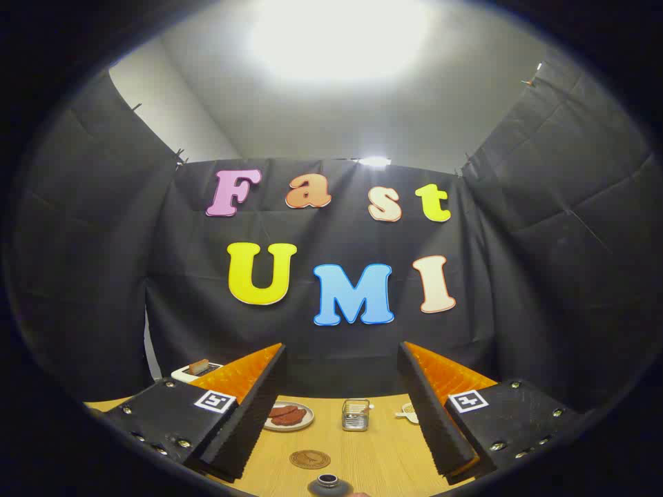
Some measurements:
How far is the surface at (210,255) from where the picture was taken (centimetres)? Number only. 97
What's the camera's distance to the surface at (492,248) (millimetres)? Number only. 852
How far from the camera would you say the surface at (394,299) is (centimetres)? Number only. 86
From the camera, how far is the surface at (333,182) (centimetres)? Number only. 112
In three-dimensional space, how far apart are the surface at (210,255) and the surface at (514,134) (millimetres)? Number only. 1587
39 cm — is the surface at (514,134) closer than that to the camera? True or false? false
